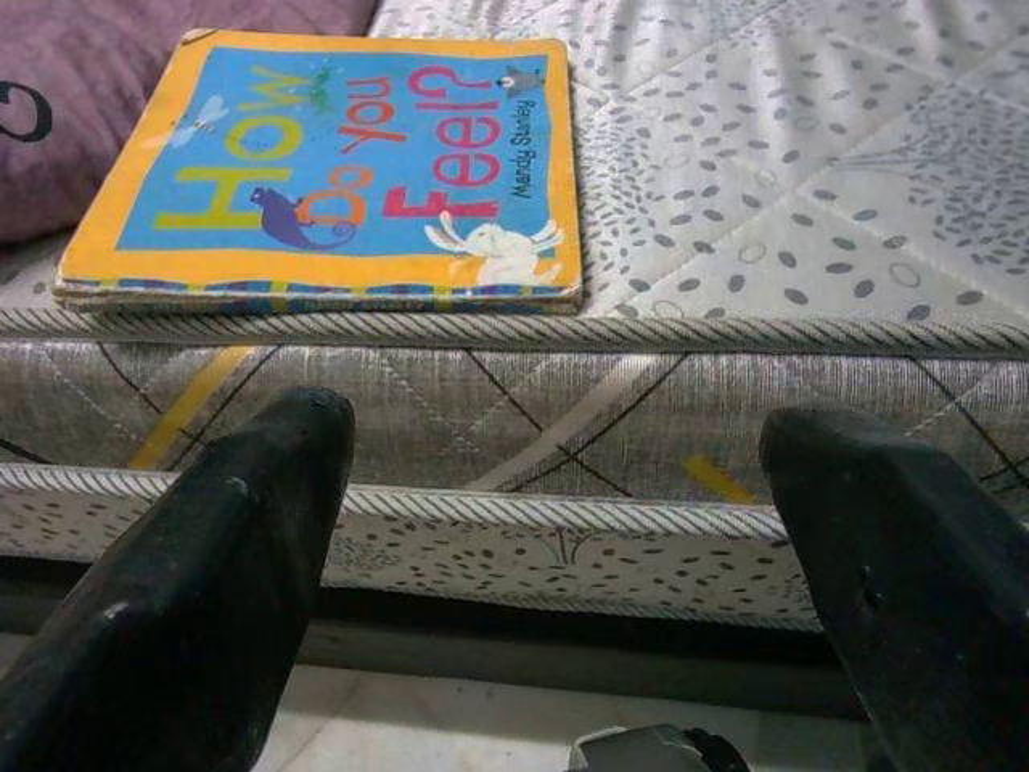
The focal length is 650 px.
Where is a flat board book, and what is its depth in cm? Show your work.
Pixel: (338, 163)
Edges: (110, 171), (574, 171)
Span in pixels = 574 - 110 = 464 px
True span: about 18.7 cm
Depth = focal length * true span / span in pixels = 650 * 18.7 / 464 = 26.2 cm
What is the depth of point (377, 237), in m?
0.243
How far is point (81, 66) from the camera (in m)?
0.282
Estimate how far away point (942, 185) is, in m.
0.241
